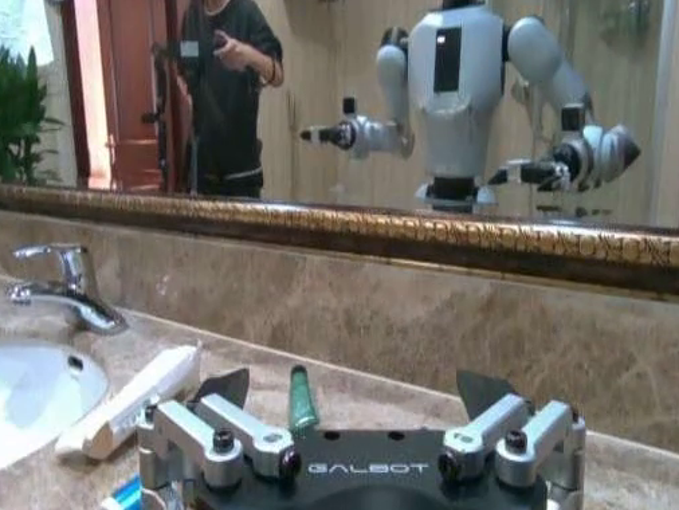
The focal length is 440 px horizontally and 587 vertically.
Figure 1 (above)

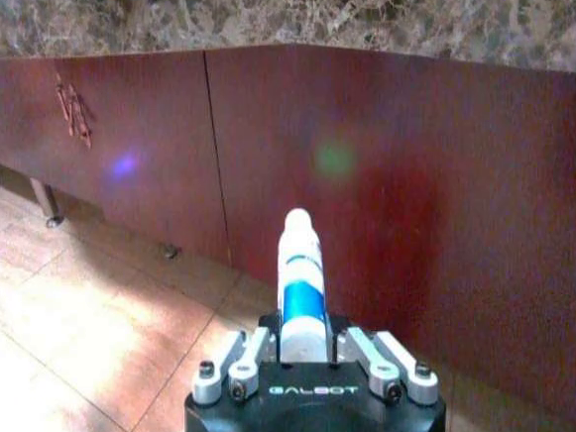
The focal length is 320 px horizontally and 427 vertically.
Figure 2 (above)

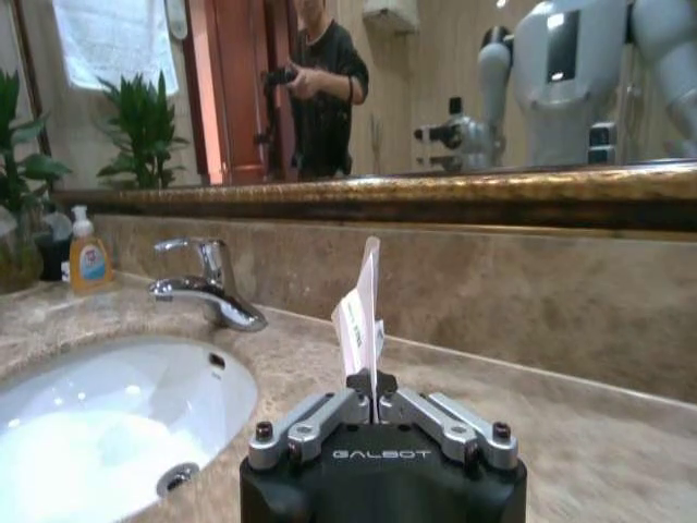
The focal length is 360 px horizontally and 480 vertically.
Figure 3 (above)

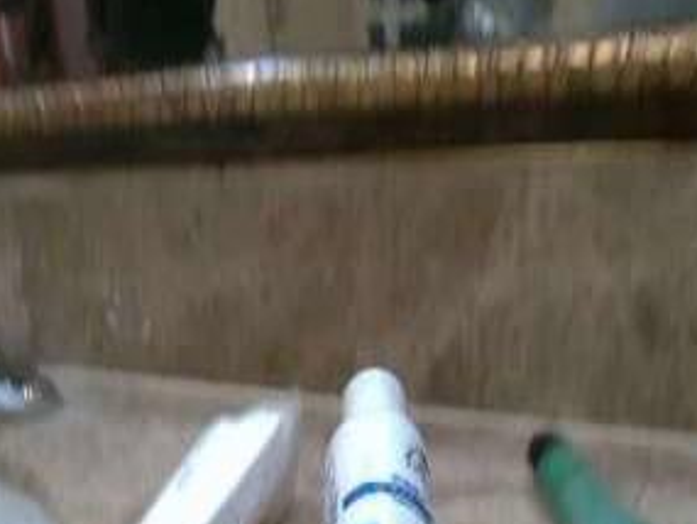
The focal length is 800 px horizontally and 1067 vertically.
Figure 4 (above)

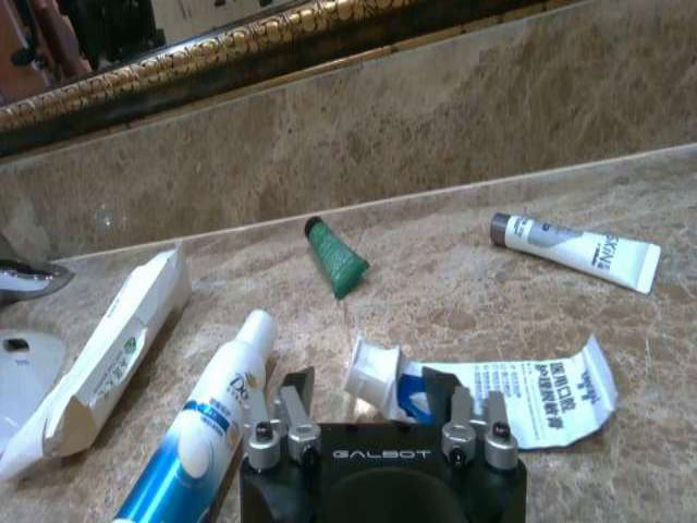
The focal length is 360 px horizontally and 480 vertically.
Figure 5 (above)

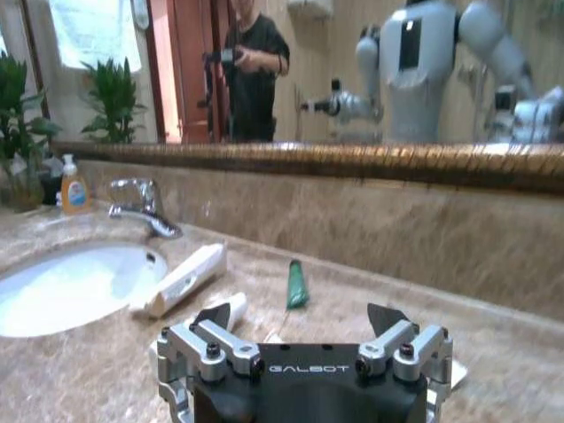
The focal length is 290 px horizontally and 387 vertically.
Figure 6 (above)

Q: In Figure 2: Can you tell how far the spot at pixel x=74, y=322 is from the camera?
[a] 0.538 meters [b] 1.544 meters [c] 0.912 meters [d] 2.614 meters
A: c
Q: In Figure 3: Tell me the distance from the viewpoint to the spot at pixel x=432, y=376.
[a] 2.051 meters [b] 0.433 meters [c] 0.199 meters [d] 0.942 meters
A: b
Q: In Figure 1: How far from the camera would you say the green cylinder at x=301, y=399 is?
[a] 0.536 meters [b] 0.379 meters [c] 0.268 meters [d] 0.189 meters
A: a
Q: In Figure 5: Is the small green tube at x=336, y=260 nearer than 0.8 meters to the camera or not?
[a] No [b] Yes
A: b
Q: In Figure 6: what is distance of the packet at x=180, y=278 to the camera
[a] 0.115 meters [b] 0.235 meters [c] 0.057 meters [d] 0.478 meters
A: d
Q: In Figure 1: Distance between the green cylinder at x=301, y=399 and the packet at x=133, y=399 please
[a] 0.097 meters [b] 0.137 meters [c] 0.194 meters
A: c
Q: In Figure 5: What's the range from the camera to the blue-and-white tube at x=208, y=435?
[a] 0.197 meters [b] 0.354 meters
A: a
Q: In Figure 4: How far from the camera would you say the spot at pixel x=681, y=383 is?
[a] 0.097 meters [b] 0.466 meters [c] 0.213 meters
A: b
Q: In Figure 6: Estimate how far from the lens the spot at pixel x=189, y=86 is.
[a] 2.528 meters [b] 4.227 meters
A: a
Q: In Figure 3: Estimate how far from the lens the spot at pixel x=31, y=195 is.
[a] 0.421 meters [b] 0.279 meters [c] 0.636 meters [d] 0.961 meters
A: d
